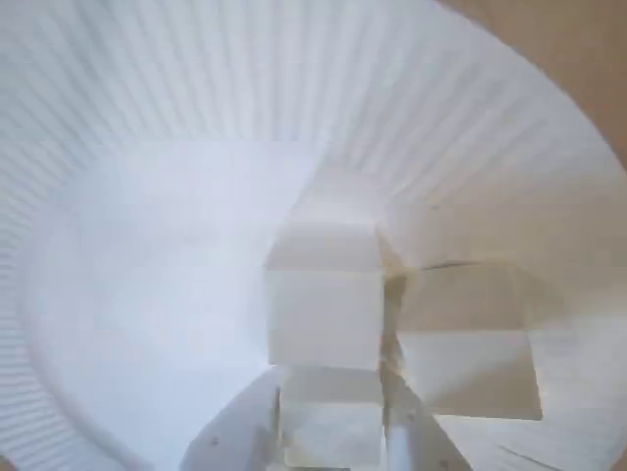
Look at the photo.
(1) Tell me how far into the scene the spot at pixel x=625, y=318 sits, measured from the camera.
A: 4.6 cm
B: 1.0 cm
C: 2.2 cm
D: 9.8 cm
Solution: D
